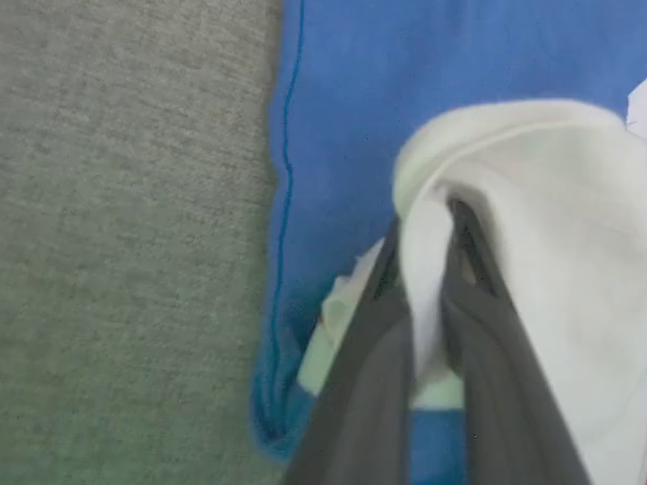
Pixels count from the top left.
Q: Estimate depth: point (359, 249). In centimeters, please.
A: 11.9 cm.
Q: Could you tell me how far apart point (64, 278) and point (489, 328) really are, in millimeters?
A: roughly 74 mm
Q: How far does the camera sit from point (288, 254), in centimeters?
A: The camera is 11.4 cm from point (288, 254).
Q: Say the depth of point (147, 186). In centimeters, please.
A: It's roughly 10.5 cm from the lens.
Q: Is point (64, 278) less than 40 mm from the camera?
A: nope
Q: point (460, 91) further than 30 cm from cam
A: nope
